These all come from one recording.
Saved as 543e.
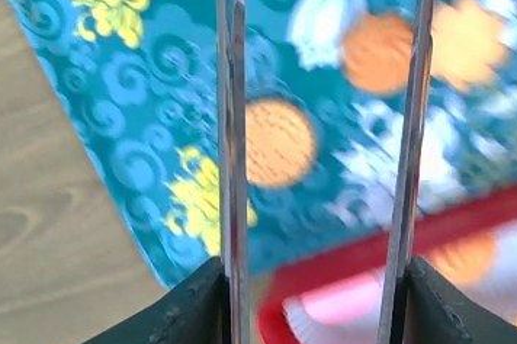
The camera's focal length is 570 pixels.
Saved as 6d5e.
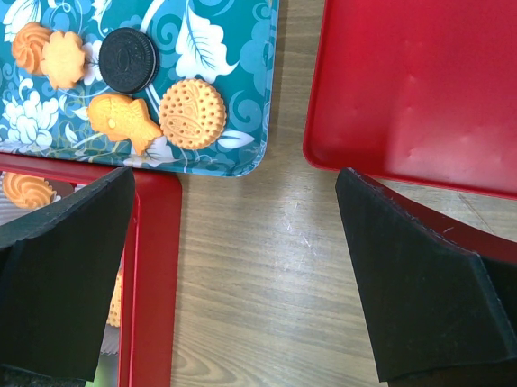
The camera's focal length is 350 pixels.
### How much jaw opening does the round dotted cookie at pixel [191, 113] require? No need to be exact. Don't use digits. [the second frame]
two inches

